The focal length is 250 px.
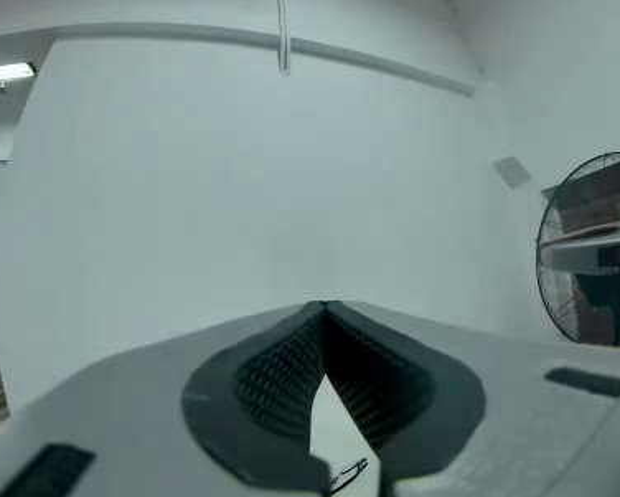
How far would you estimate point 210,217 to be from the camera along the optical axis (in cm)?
73.2

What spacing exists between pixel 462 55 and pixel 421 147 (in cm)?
94.7

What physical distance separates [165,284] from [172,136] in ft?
1.530

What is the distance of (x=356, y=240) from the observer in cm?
88.0

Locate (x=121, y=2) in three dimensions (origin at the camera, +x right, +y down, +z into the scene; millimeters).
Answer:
(-854, -979, 577)

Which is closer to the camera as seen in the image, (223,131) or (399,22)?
(223,131)

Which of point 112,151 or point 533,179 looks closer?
point 112,151

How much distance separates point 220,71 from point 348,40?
621mm

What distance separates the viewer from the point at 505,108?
1119 mm

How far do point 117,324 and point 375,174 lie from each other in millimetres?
1004

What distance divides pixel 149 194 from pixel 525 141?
1.840m

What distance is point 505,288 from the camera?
3.710 feet

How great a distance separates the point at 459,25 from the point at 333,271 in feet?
6.679

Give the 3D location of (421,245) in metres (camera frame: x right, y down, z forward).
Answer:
(0.449, 0.000, 0.970)

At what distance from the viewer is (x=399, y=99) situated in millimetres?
1004

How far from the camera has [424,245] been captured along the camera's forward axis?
97.4cm

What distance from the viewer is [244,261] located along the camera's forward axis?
0.760 metres

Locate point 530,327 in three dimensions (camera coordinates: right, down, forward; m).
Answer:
(1.248, 0.539, 1.188)

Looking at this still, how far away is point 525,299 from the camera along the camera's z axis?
1.187 meters

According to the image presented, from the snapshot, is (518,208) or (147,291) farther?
(518,208)

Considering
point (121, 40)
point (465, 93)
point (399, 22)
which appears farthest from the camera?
point (465, 93)

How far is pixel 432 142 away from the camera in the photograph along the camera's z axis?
1.045 meters

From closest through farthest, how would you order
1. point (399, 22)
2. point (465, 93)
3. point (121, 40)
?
point (121, 40) → point (399, 22) → point (465, 93)
